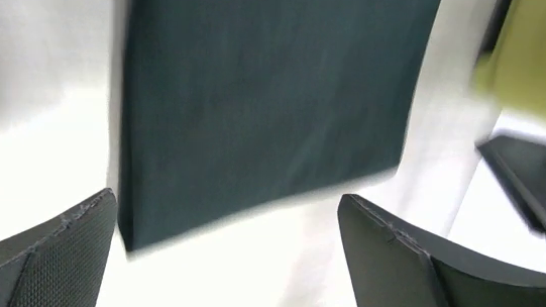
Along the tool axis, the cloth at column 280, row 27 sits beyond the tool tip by 132 mm.
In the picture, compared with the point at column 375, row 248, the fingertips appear higher.
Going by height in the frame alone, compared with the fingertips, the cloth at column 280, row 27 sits higher.
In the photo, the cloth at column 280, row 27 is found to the right of the gripper.
